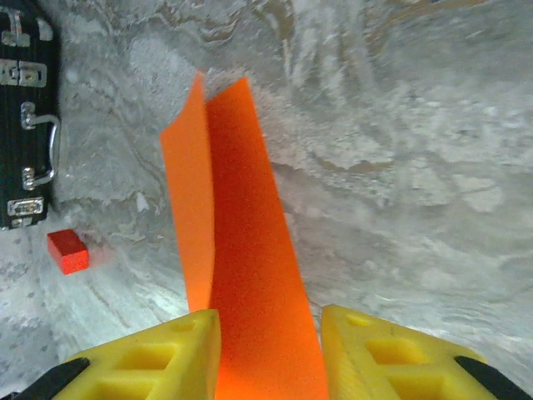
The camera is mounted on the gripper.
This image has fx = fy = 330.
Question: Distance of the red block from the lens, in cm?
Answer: 40.3 cm

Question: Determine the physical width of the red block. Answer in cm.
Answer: 4.8 cm

